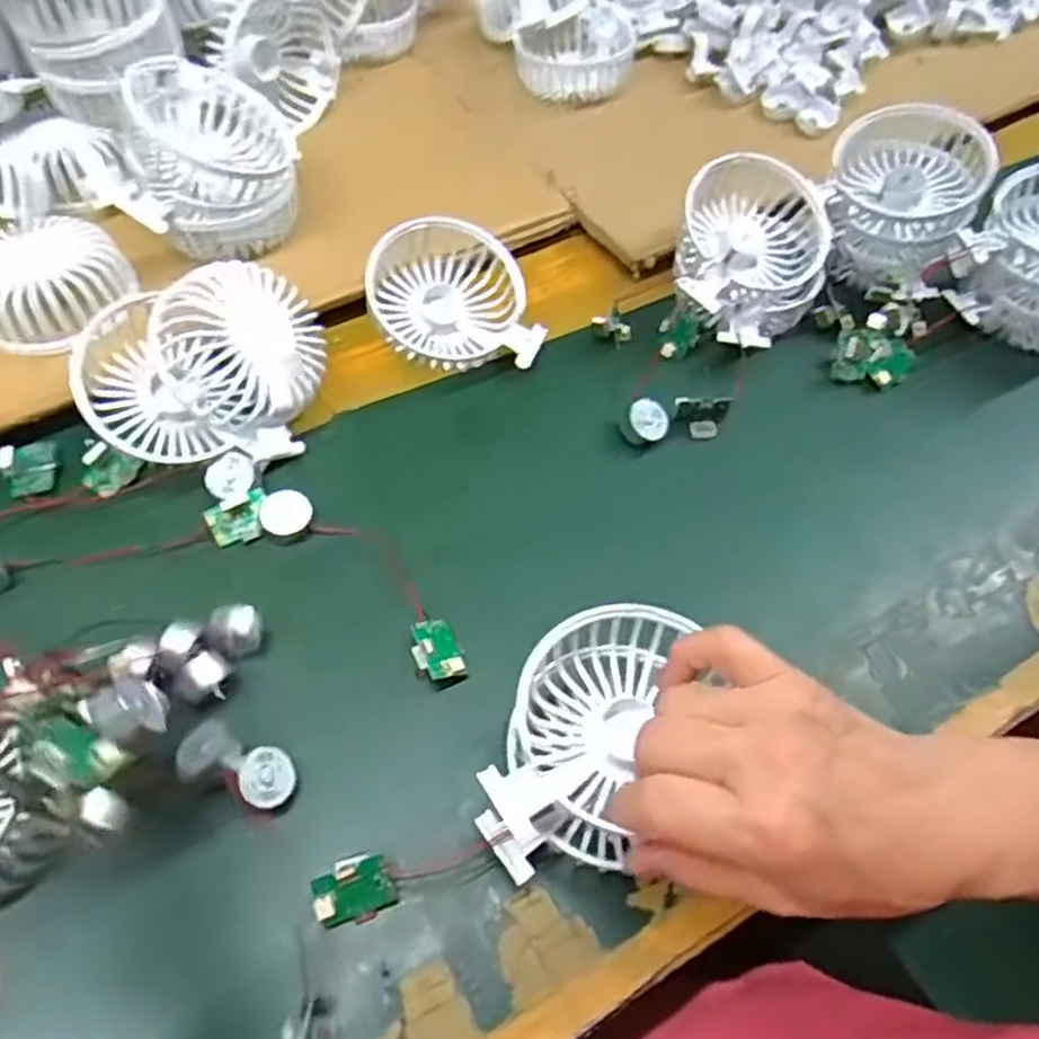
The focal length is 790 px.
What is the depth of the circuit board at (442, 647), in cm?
35.7
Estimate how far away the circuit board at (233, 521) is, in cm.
39.0
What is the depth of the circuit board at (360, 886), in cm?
30.3
